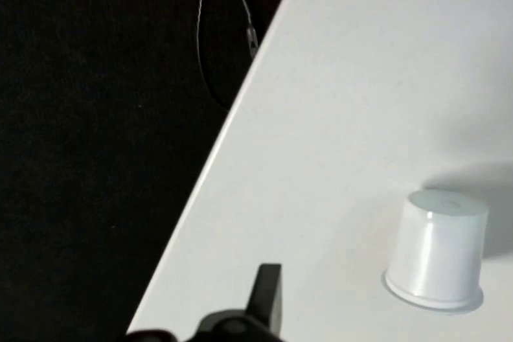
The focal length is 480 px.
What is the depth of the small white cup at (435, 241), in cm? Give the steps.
Actual size: about 5.8 cm
Endpoints: (432, 308), (439, 189)
Size in the image = sqrt((439 - 432)^2 + (308 - 189)^2) = 119 px
Depth = focal length * actual size / size in the image = 480 * 5.8 / 119 = 23.4 cm
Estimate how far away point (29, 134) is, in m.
1.11
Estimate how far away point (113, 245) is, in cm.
129.8
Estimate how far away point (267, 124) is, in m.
0.22
